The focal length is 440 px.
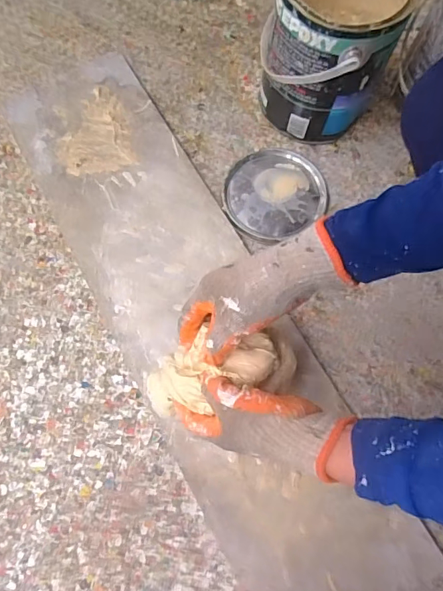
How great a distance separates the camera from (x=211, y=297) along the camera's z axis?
397mm

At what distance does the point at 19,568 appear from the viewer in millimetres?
480

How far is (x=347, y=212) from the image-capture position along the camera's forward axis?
1.170 ft

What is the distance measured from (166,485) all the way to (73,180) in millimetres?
441

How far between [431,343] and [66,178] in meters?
0.558

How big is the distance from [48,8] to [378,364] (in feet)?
2.609

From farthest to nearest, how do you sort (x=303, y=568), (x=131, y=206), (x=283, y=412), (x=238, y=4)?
(x=238, y=4) > (x=131, y=206) > (x=303, y=568) > (x=283, y=412)

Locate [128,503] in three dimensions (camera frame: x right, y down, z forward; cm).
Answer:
(-11.3, 25.1, 50.8)

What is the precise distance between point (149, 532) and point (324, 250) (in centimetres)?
38.9

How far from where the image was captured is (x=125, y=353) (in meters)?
0.556

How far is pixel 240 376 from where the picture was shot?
41.3 cm

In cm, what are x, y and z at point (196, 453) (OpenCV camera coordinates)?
(-3.1, 19.2, 51.7)

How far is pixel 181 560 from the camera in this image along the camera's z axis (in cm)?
49.2

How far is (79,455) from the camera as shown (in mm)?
523

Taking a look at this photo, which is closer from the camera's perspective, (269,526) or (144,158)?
(269,526)

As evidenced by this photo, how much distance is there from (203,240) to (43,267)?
0.228 meters

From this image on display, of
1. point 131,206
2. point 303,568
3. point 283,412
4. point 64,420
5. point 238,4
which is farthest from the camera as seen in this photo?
point 238,4

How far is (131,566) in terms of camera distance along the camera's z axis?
0.486 m

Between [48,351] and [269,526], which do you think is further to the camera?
[48,351]

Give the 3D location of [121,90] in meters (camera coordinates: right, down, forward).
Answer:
(-0.157, -0.317, 0.680)

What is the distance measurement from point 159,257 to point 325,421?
0.328 meters

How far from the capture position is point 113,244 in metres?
0.601

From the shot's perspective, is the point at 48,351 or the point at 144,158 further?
the point at 144,158
